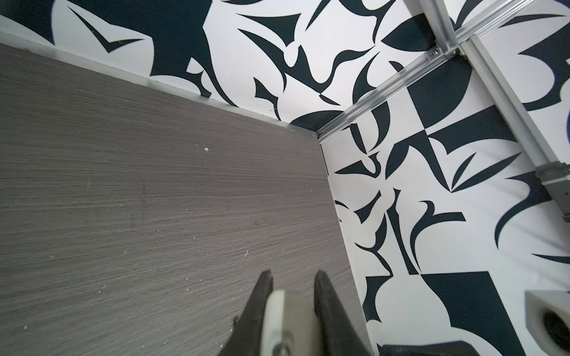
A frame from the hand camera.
- In this picture, how far from the camera is the spot at pixel (443, 201)?
- 488 mm
- If you measured from the camera, how much farther would the spot at pixel (430, 206) be than the spot at pixel (118, 175)?
- 209 mm
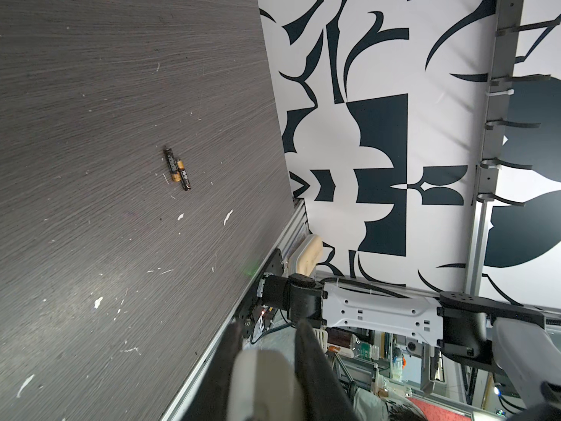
- In this picture, how far from the camera is the spot at pixel (463, 196)?
- 630 mm
- If you measured from the camera, how much farther would the spot at pixel (396, 232) be than the spot at pixel (255, 20)?
- 221 mm
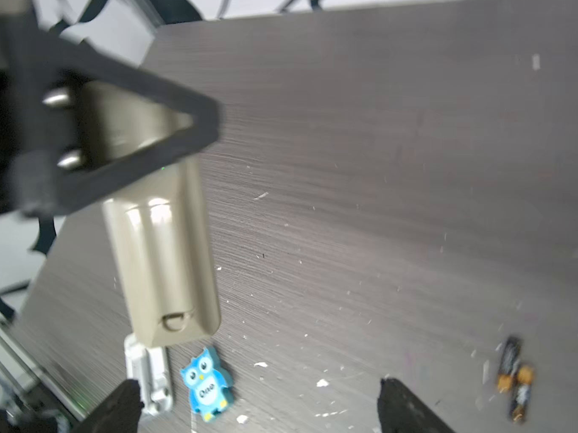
- In this picture, how far from the camera is the spot at pixel (274, 162)?
- 436 mm
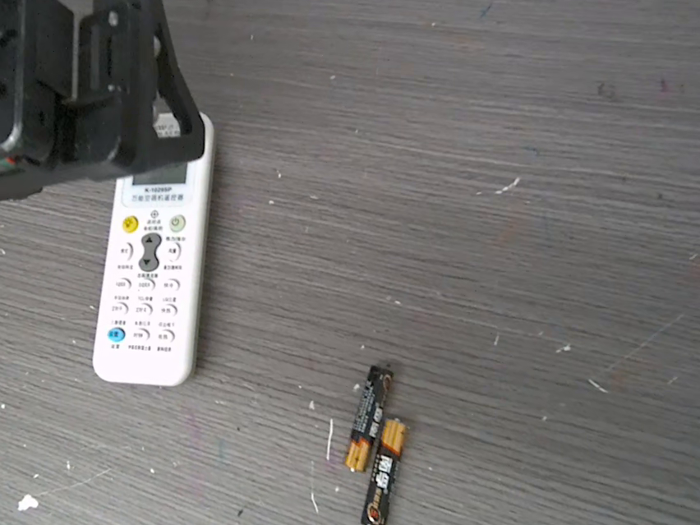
- In this picture, how far from the camera is the spot at pixel (386, 99)?
- 301 mm
